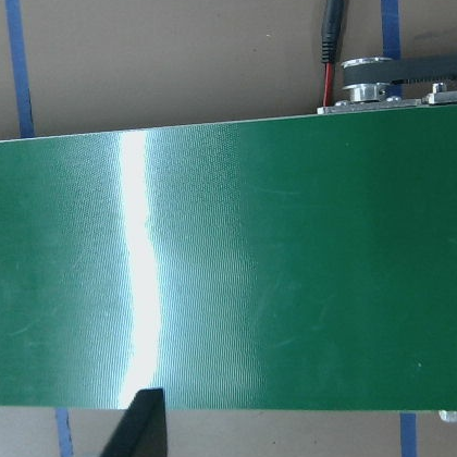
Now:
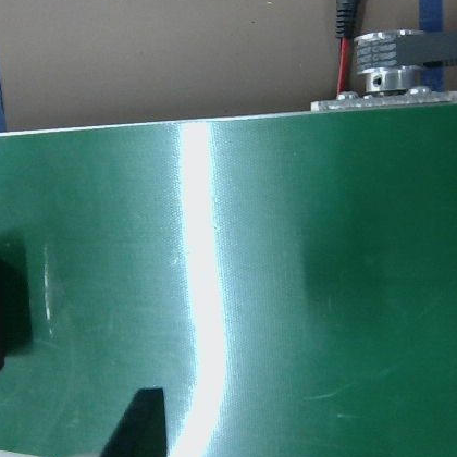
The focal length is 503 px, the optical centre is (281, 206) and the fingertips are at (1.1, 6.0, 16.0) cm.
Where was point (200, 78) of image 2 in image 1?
[211, 92]
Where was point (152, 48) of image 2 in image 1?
[169, 68]
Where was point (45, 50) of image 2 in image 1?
[73, 70]
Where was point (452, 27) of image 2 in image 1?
[406, 55]
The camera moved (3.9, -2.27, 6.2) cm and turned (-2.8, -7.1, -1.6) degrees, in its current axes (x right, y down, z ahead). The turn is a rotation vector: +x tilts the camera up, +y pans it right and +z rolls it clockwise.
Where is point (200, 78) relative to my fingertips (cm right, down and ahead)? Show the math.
In image 1: (211, 92)
Lens distortion: small
With the camera's turn undone = (211, 92) rotated by (2.8, 7.1, 1.6) degrees = (277, 66)
Shift in x = 277 - 200 = 77 px
Pixels from centre = 277 - 281 = -4 px
Depth = (focal length × move right - pixels from centre × move ahead) / shift = (503 × 3.9 - (-4) × 6.2) / 77 = (1961.7 - (-24.8)) / 77 = 1986.5 / 77 = 25.8 cm
Right of the camera = (x - centre x) × depth / focal length = (200 - 281) × 25.8 / 503 = -4.2 cm
Down from the camera = (y - centre y) × depth / focal length = (78 - 206) × 25.8 / 503 = -6.6 cm
Offset = (right, down, depth) - fingertips = (-4.2, -6.6, 25.8) - (1.1, 6.0, 16.0) = (-5.3, -12.6, 9.8) cm
Would closing now pinch that exact spot? no
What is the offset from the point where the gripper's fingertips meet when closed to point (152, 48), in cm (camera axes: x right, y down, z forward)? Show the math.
In image 1: (169, 68)
Lens distortion: small
With the camera's turn undone = (169, 68) rotated by (2.8, 7.1, 1.6) degrees = (236, 42)
Shift in x = 236 - 152 = 84 px
Pixels from centre = 236 - 281 = -45 px
Depth = (focal length × move right - pixels from centre × move ahead) / shift = (503 × 3.9 - (-45) × 6.2) / 84 = (1961.7 - (-279)) / 84 = 2240.7 / 84 = 26.7 cm
Right of the camera = (x - centre x) × depth / focal length = (152 - 281) × 26.7 / 503 = -6.8 cm
Down from the camera = (y - centre y) × depth / focal length = (48 - 206) × 26.7 / 503 = -8.4 cm
Offset = (right, down, depth) - fingertips = (-6.8, -8.4, 26.7) - (1.1, 6.0, 16.0) = (-7.9, -14.4, 10.7) cm
Would closing now pinch that exact spot? no
